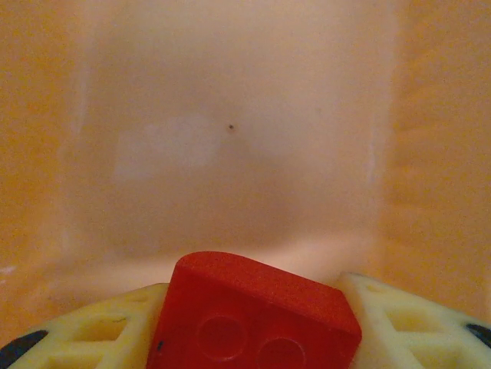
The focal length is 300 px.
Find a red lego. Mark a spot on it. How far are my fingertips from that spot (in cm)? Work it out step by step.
Where the fingertips would meet: pixel (253, 294), depth ≈ 9.4 cm
Red lego: pixel (238, 313), depth ≈ 6.7 cm
Ahead = object depth − fingertip depth = 6.7 − 9.4 = -2.7 cm
Right of the fingertips ≈ -0.4 cm
Down from the fingertips ≈ -0.6 cm
Total distance = √(ahead² + right² + down²) = √((-2.7)² + (-0.4)² + (-0.6)²) = 2.8 cm
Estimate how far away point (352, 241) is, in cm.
12.9
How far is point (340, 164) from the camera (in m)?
0.129
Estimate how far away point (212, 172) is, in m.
0.126
